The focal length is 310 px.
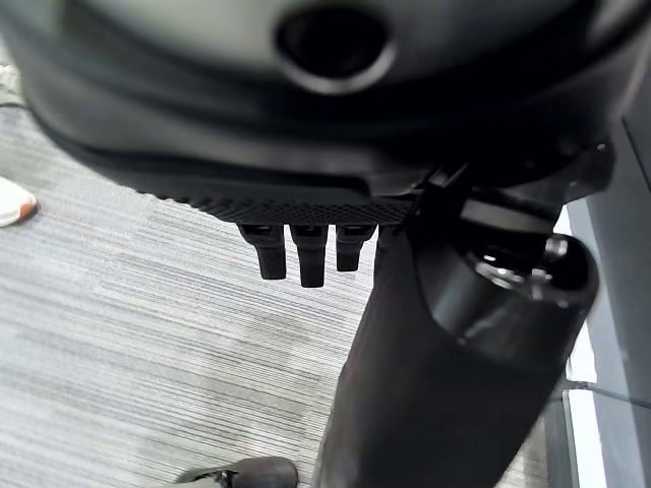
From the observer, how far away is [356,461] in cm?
7.7

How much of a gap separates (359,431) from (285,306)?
587mm

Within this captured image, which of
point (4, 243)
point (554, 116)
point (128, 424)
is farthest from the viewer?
point (4, 243)

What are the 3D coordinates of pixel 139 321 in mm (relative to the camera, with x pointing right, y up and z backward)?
(-373, -122, -575)

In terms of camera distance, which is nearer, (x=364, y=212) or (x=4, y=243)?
(x=364, y=212)

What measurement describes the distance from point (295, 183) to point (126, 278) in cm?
67.4

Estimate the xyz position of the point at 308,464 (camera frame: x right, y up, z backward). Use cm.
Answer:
(-5.6, -36.7, -54.4)

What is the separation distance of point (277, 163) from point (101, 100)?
31mm

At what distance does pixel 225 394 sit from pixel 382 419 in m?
0.57

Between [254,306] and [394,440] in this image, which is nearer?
[394,440]

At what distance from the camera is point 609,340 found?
581 millimetres

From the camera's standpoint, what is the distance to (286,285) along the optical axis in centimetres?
66.4

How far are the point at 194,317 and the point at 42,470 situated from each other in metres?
0.30

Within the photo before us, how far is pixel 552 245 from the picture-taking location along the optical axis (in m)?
0.06

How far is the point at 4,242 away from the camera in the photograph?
0.57 meters

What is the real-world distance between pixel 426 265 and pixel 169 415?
0.62 m

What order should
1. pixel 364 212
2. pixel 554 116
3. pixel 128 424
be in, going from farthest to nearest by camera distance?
pixel 128 424, pixel 364 212, pixel 554 116

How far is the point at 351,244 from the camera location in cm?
14.7

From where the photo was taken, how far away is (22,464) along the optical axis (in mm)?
454

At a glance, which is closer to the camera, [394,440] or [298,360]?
[394,440]

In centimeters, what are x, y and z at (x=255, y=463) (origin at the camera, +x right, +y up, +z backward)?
(-13.3, -32.6, -48.7)

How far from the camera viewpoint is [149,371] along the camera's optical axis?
54.6 centimetres

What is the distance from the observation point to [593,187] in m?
0.06
